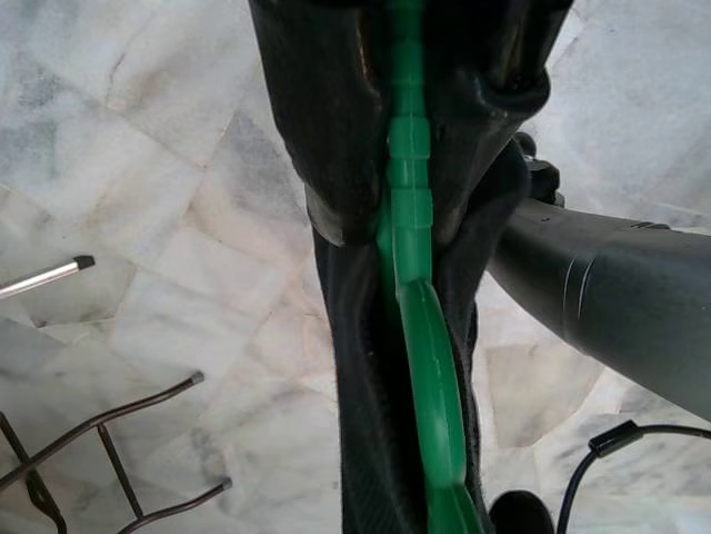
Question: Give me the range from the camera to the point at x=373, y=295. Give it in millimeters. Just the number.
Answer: 79

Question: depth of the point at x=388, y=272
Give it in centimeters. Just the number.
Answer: 7.6

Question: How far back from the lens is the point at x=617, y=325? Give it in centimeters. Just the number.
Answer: 23.2

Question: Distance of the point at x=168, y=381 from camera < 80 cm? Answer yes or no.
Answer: No.

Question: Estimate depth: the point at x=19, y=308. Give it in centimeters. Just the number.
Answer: 92.7

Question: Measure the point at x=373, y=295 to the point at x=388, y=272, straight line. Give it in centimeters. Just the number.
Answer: 0.5

